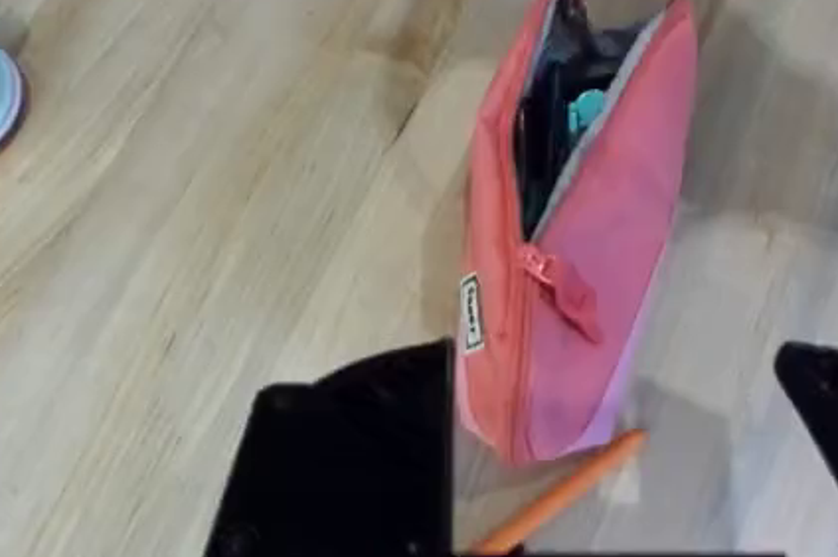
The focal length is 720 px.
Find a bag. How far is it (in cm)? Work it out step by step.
Pixel: (576, 66)
Endpoints: (526, 461), (597, 32)
Apparent size = sqrt((597 - 526)^2 + (461 - 32)^2) = 435 px
Actual size ≈ 22.2 cm
Depth = focal length * actual size / apparent size = 720 * 22.2 / 435 = 36.7 cm
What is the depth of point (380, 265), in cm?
38.7
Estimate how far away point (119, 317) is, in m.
0.38
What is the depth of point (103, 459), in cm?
36.2
